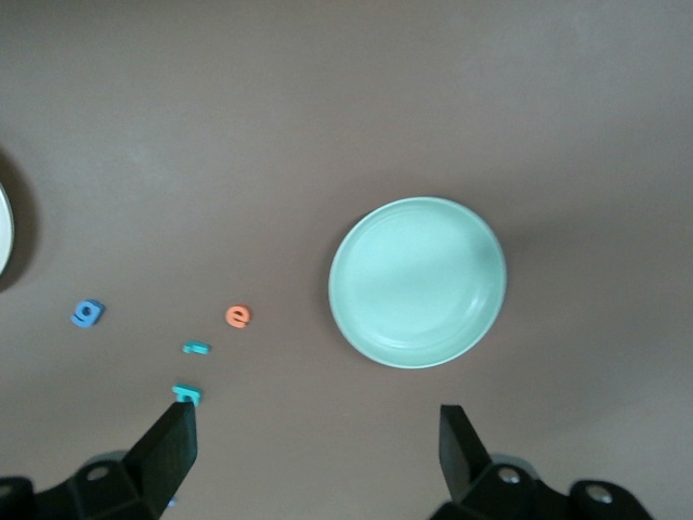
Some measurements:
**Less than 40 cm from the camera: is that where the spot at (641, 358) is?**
No

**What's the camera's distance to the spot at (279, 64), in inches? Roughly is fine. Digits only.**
17

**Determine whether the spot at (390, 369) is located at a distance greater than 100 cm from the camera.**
No

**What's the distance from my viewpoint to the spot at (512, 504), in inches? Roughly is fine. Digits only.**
4

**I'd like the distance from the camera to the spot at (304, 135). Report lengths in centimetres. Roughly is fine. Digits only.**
45

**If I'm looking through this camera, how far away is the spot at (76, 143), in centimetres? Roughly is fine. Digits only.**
44

